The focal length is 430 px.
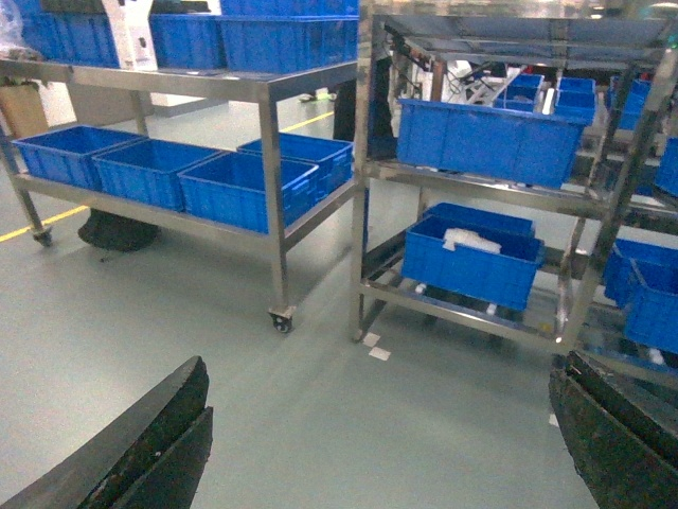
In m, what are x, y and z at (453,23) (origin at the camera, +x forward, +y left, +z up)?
(1.058, -0.264, 0.602)

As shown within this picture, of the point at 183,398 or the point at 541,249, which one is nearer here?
the point at 183,398

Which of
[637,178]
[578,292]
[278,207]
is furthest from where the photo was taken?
[278,207]

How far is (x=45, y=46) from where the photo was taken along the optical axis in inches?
66.78

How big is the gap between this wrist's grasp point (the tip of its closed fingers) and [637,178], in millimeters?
1057

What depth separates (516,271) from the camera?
129.9cm

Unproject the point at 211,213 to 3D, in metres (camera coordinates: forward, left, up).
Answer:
(1.579, 0.503, 0.192)

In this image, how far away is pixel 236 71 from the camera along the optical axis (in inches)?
59.89

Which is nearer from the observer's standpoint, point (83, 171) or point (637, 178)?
point (637, 178)

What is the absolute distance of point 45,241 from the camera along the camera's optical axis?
7.171 feet

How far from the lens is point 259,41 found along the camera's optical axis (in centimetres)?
144.4

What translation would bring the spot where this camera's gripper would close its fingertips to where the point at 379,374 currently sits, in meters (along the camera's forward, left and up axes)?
(1.354, -0.100, -0.348)

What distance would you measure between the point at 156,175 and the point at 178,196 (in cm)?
10.8

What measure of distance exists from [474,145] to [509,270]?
0.407m

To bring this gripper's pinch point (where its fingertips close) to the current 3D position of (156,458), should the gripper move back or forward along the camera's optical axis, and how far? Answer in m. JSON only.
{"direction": "back", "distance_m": 0.024}

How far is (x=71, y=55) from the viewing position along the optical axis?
1653 mm

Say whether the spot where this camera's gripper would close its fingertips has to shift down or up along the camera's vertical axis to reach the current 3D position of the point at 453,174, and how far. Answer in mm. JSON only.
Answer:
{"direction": "up", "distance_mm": 278}

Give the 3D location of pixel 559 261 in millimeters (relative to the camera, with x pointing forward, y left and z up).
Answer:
(1800, -894, 19)

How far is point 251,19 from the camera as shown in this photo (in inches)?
55.12

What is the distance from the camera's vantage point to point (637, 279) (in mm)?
1246

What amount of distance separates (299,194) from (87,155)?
92.1 cm

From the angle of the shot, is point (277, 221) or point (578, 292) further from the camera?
point (277, 221)

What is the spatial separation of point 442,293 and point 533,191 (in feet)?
1.803

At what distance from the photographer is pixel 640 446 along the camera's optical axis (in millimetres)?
76

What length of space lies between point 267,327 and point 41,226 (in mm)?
1406

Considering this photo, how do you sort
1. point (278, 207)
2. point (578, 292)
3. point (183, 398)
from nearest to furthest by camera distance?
point (183, 398), point (578, 292), point (278, 207)

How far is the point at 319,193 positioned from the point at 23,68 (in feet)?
3.988
